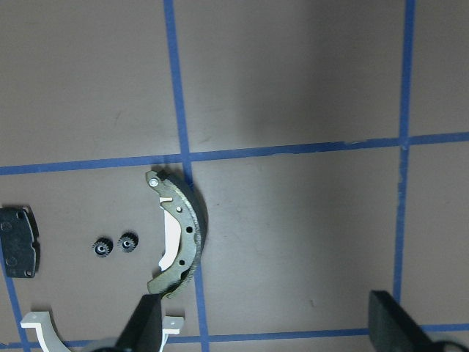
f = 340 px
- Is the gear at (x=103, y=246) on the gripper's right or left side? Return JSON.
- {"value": "left"}
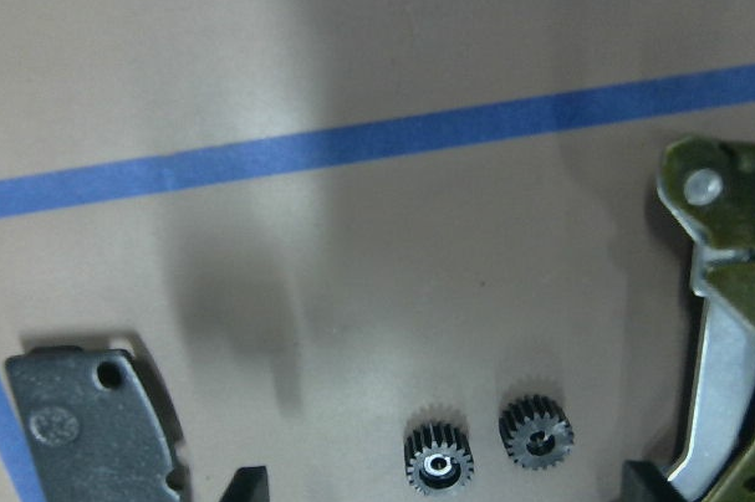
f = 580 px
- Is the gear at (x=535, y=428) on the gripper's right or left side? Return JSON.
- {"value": "right"}
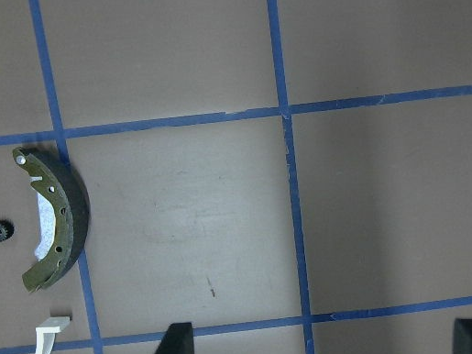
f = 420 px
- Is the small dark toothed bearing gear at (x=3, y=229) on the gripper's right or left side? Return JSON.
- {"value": "left"}
